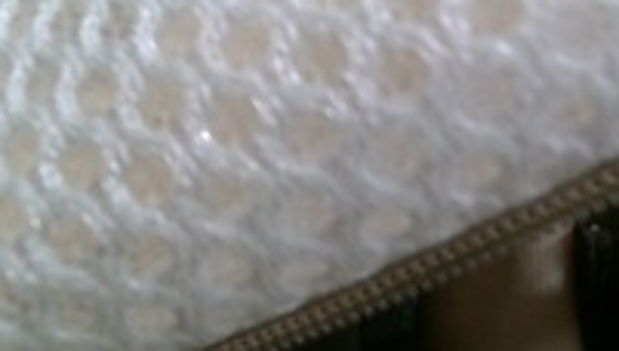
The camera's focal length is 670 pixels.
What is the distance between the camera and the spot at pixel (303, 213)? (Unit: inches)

Depth: 3.0 in.

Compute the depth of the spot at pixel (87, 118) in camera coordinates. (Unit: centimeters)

About 8.1 cm.

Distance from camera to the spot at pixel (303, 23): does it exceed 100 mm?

no

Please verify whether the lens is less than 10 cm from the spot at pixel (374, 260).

yes

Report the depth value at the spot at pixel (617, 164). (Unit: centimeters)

I'd say 6.4 cm.

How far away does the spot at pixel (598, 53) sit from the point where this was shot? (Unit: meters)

About 0.062 m from the camera.

